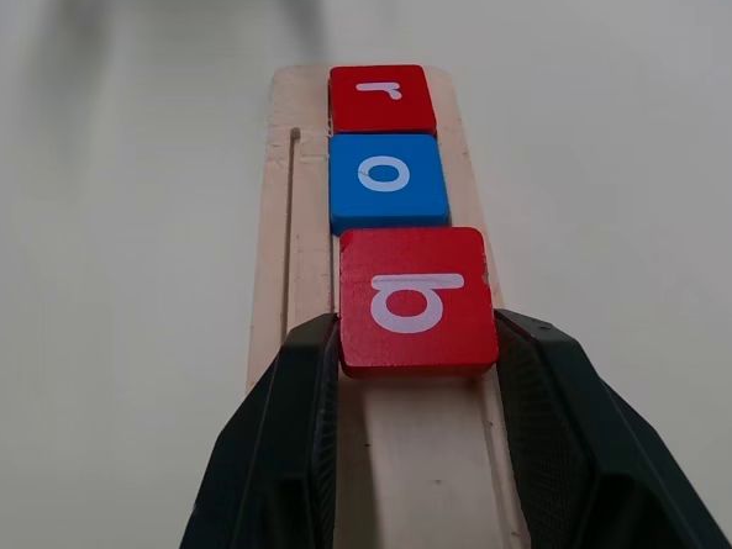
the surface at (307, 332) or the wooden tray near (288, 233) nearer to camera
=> The surface at (307, 332).
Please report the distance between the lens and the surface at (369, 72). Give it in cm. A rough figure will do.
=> 16 cm.
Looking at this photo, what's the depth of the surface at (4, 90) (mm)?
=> 165 mm.
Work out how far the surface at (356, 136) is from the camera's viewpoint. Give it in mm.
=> 144 mm.
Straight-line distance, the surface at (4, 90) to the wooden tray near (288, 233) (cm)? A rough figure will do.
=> 12 cm.
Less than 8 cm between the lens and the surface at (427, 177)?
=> No.
